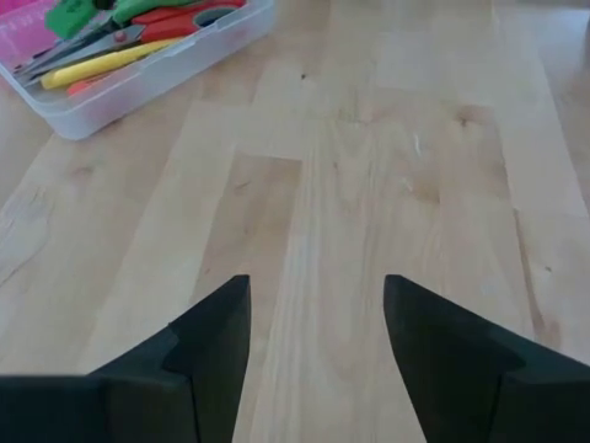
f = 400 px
Q: From fingertips to the yellow pen, what's the distance? In millimetres, please. Number only.
A: 303
Q: From what the wrist cam shows, up or down to be dead-on the green eraser?
A: up
Q: In the approach direction, what's the distance between the fingertips and the green eraser? In millimetres, please. Number only.
A: 262
Q: My fingers vs the green eraser: how far apart, left to right? In millimetres, please. Number only. Positive means left.
A: 193
